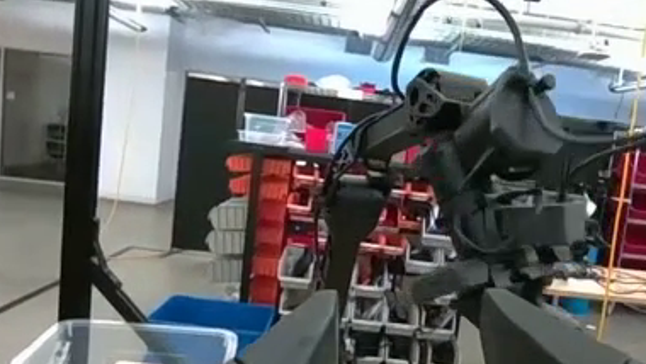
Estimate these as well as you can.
[request] Report the depth difference of the surface at [225, 113] with respect to the surface at [364, 179].
[reply] 410 cm
[request] I'd like the distance from the camera to the surface at [402, 342].
[reply] 249 cm
[request] which of the surface at [284, 244] and the surface at [238, 36] does the camera see from farther away
[reply] The surface at [238, 36]
